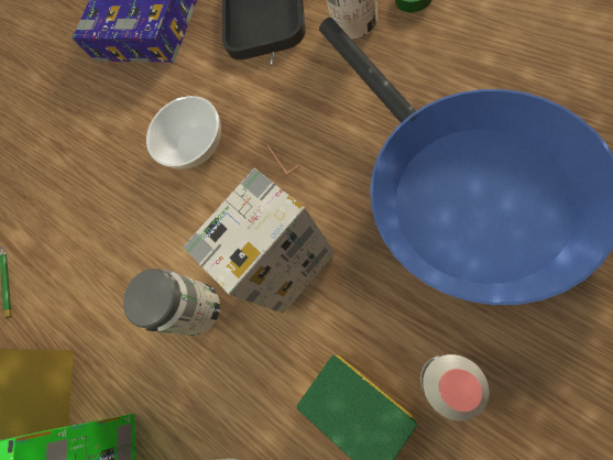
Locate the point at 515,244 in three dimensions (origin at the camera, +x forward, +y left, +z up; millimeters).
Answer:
(433, -223, -16)

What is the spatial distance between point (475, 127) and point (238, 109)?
0.32 m

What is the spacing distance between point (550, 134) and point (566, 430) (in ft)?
0.98

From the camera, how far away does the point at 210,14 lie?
0.65m

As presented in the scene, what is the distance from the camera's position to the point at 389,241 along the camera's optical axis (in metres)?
0.43

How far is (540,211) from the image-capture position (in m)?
0.44

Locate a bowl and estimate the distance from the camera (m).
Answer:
(184, 132), 0.579 m

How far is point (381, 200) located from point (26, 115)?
2.092ft

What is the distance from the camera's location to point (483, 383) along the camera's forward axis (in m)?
0.33

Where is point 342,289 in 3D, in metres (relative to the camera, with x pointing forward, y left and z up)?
(0.464, -0.042, -0.069)

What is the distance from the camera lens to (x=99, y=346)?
51.3 centimetres

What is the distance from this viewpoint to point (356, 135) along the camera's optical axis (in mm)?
519

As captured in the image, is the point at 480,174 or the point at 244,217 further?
the point at 480,174

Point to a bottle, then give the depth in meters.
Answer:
[455,386], 0.313 meters

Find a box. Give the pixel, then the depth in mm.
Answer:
(261, 244), 329 mm

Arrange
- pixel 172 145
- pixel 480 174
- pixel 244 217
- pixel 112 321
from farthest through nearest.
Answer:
pixel 172 145, pixel 112 321, pixel 480 174, pixel 244 217

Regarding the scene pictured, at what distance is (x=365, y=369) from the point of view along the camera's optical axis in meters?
0.43

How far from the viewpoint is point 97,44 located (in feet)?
2.06

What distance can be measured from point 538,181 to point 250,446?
16.91 inches

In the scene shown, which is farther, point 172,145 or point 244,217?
point 172,145
